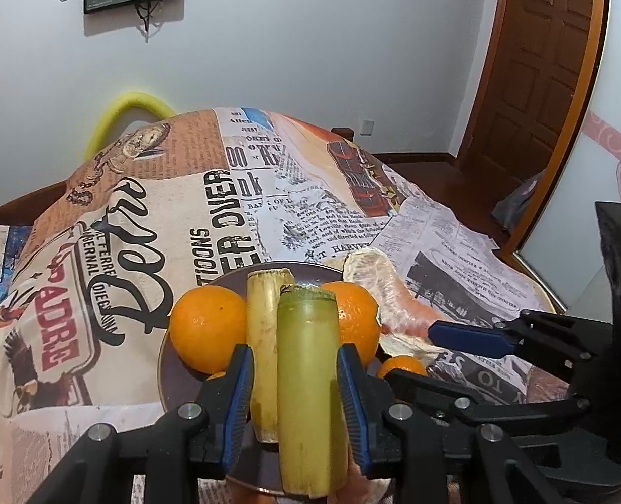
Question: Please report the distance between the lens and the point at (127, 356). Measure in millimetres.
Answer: about 194mm

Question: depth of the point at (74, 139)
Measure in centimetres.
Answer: about 98.6cm

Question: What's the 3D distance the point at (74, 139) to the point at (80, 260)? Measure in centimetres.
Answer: about 118.0cm

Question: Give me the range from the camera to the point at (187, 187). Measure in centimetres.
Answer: about 40.3cm

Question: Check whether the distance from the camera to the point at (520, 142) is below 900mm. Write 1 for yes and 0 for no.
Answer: 0

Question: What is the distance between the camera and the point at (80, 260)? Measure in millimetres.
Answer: about 257mm

